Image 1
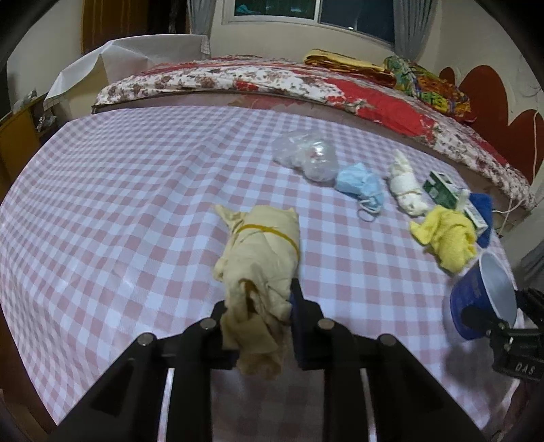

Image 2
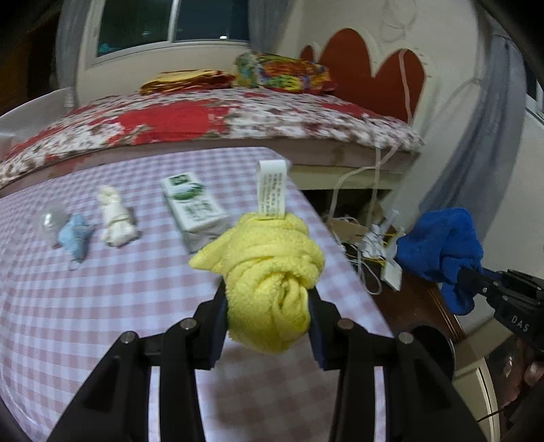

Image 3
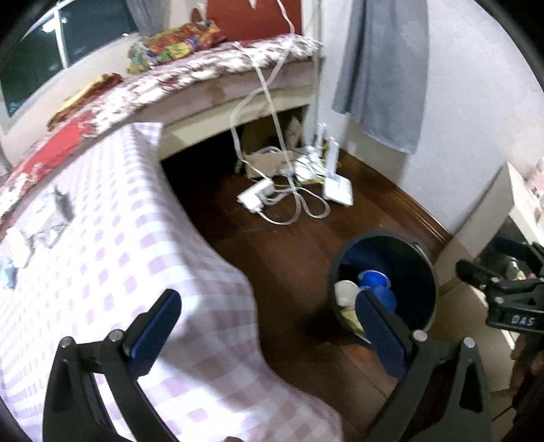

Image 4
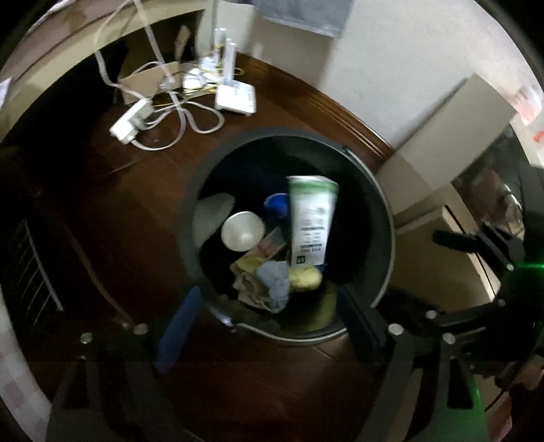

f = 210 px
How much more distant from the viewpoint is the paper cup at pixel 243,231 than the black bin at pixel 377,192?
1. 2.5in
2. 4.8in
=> 2. 4.8in
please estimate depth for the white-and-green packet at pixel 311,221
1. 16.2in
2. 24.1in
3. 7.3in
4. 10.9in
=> 4. 10.9in
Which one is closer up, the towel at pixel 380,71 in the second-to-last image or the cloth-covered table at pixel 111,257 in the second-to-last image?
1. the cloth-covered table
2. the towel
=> 1. the cloth-covered table
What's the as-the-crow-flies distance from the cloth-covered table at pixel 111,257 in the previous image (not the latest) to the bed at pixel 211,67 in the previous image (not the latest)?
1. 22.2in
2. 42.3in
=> 1. 22.2in
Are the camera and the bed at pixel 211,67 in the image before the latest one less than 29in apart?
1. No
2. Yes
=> 2. Yes
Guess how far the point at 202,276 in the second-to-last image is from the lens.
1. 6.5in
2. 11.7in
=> 1. 6.5in
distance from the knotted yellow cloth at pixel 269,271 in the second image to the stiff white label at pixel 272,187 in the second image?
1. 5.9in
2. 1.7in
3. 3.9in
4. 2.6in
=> 2. 1.7in
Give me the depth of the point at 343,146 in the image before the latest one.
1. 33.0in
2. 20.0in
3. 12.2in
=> 1. 33.0in
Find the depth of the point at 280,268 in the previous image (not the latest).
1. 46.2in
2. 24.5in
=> 2. 24.5in
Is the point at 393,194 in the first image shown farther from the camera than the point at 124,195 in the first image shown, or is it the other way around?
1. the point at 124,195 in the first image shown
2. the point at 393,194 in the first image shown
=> 2. the point at 393,194 in the first image shown
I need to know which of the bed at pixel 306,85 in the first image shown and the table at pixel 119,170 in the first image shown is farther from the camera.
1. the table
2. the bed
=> 2. the bed
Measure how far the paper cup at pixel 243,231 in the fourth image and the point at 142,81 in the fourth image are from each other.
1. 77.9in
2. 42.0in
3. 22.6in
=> 3. 22.6in
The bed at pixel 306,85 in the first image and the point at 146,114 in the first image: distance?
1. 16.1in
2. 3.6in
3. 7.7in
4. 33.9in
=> 1. 16.1in
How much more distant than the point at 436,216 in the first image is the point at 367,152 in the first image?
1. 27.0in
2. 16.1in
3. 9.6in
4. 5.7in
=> 4. 5.7in
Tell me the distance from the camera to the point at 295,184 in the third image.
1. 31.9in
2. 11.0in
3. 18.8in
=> 1. 31.9in
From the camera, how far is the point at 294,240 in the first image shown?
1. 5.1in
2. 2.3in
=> 1. 5.1in
